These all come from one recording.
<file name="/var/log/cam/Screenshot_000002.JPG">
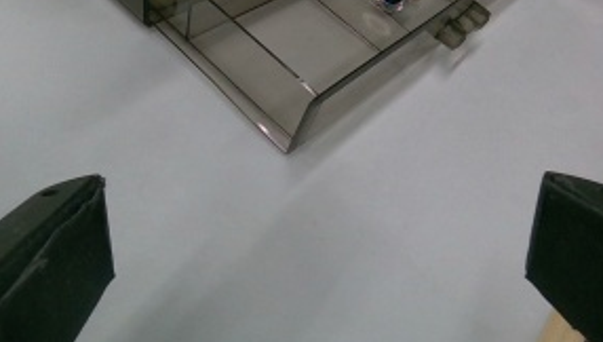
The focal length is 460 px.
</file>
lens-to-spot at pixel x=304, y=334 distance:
13 centimeters
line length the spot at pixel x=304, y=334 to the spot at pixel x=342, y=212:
4 centimeters
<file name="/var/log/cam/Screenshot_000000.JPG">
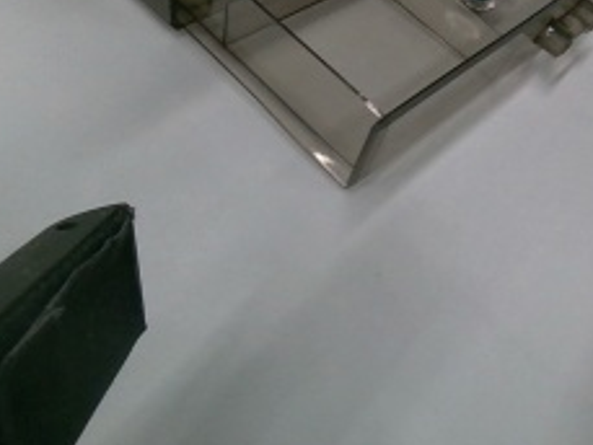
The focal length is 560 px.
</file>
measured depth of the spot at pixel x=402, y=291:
15 centimeters
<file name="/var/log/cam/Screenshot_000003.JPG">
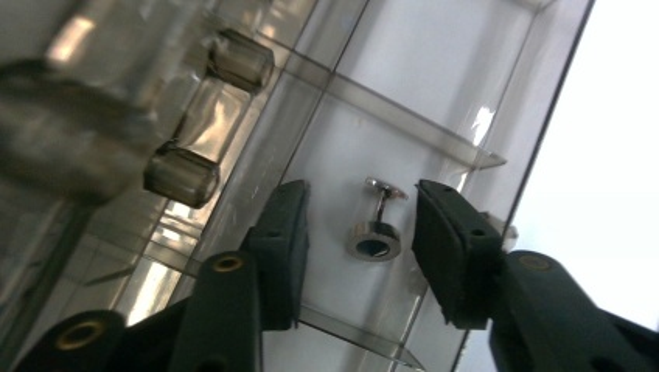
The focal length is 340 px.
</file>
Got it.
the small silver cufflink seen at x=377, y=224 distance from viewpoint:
9 centimeters
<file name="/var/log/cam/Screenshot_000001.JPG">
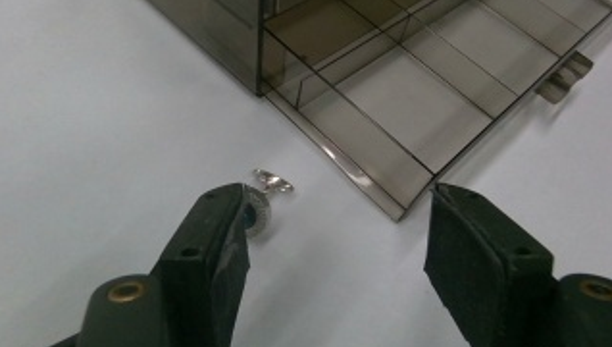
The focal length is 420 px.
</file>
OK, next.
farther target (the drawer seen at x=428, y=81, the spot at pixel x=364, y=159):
the drawer seen at x=428, y=81
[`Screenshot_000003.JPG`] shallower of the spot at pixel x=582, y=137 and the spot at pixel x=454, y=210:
the spot at pixel x=454, y=210
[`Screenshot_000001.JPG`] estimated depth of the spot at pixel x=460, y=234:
8 centimeters
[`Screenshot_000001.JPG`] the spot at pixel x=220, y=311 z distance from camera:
8 centimeters
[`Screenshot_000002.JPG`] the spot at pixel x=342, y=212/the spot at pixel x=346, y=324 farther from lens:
the spot at pixel x=342, y=212
